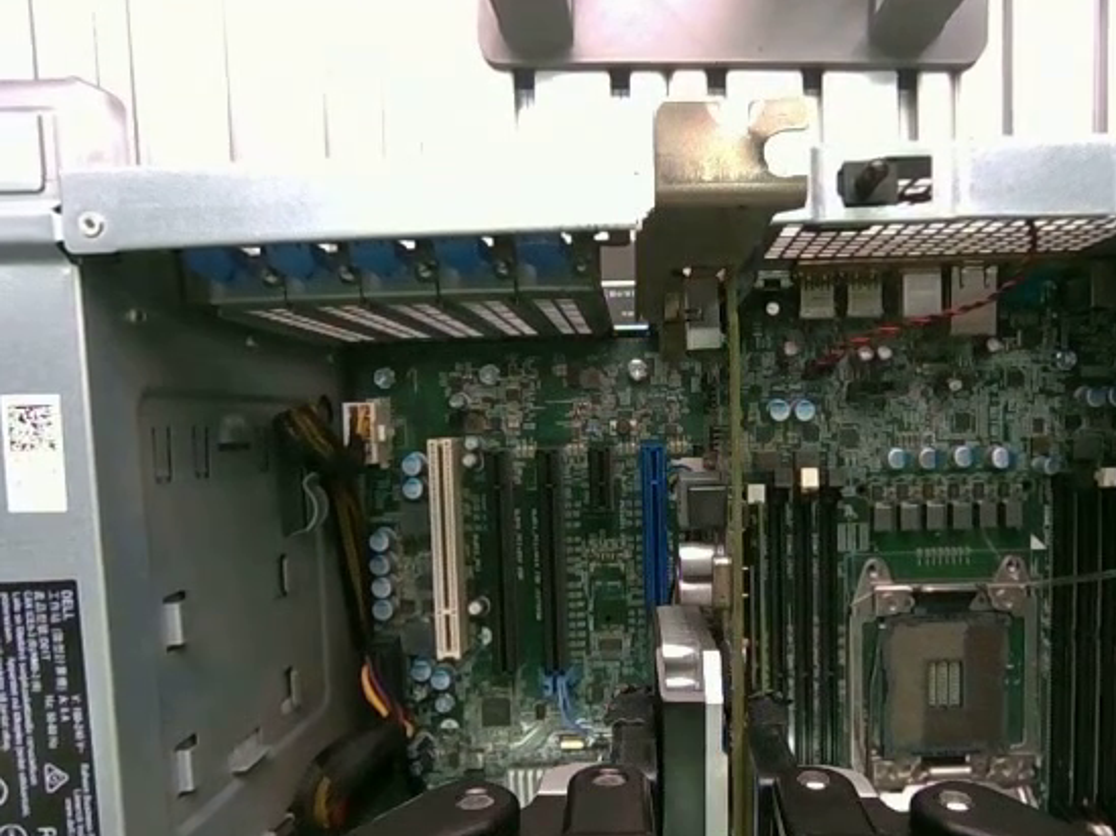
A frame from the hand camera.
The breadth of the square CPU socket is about 4.8 centimeters.
